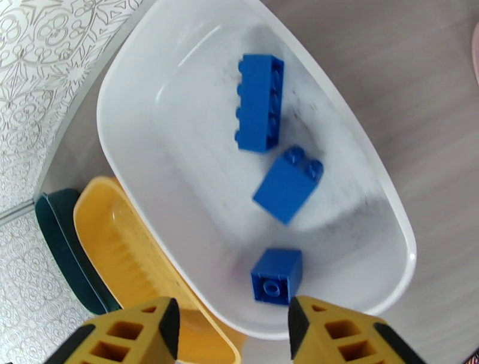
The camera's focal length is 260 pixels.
The straight-line distance between the gripper tips and the white tub at (180, 197) is 14 centimetres.
